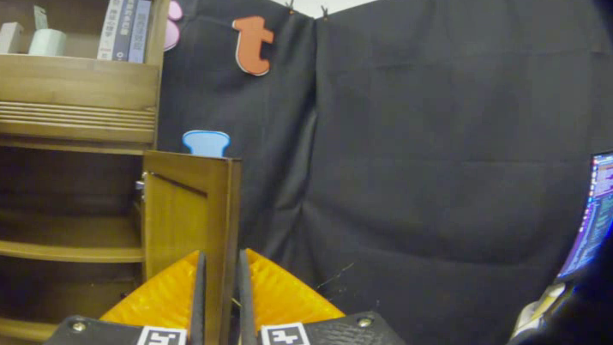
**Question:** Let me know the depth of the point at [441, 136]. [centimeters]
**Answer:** 76.7 cm

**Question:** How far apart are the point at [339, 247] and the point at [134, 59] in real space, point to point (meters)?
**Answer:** 0.870 m

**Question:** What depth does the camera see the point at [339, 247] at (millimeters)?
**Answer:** 915 mm

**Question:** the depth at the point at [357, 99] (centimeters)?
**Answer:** 95.8 cm

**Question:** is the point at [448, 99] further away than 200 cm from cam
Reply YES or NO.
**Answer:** NO

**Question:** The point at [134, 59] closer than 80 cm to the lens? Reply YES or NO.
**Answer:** YES

